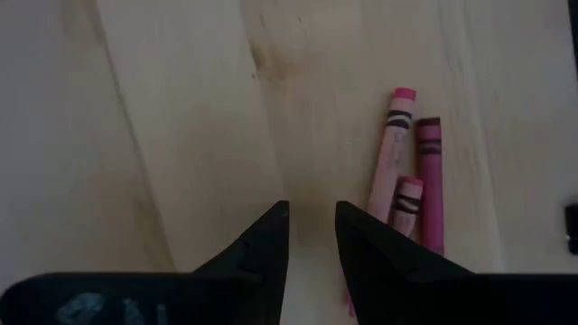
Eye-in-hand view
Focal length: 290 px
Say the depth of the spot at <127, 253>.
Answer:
0.10 metres.
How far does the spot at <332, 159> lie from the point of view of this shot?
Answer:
0.12 metres.
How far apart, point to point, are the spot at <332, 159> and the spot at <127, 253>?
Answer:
0.08 metres.
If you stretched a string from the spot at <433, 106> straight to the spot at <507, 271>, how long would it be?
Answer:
0.09 metres.
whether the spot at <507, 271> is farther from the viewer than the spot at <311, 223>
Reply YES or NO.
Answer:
YES.
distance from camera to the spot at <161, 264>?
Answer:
0.10 metres.
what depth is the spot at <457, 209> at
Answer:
0.13 metres.
